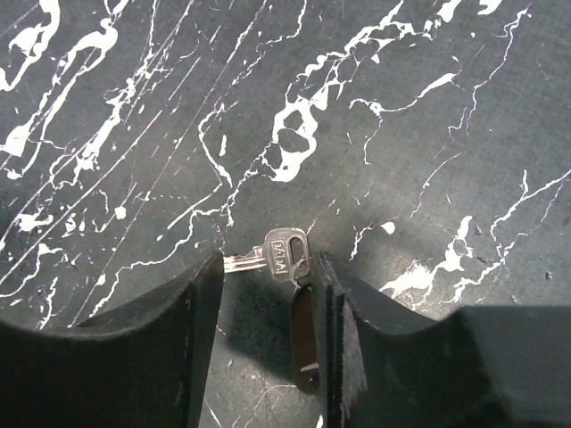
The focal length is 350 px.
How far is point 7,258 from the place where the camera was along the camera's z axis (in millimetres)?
191

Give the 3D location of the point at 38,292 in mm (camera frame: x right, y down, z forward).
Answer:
(-132, 40, 185)

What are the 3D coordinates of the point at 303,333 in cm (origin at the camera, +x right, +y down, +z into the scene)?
(0.8, 5.3, 15.9)

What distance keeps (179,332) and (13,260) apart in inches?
6.28

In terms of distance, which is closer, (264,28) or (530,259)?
(530,259)

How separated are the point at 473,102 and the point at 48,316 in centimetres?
23.8

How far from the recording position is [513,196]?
0.154 m

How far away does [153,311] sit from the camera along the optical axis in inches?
3.19

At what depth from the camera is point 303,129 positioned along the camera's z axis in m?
0.172

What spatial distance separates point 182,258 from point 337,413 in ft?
0.359

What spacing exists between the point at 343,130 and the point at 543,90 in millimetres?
91

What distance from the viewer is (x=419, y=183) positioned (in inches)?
6.34

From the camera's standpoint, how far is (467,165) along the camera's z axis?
0.159 metres

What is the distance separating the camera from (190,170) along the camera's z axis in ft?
0.588

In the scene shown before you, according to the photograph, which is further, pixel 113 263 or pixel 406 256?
pixel 113 263

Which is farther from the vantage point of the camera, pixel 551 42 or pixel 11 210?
pixel 11 210

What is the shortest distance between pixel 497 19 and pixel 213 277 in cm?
17.5

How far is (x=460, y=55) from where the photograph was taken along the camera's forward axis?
16.5cm

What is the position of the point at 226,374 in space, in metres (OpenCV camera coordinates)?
(-0.028, 0.074, 0.165)

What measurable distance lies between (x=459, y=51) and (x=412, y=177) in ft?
0.214

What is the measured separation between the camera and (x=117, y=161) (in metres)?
0.187
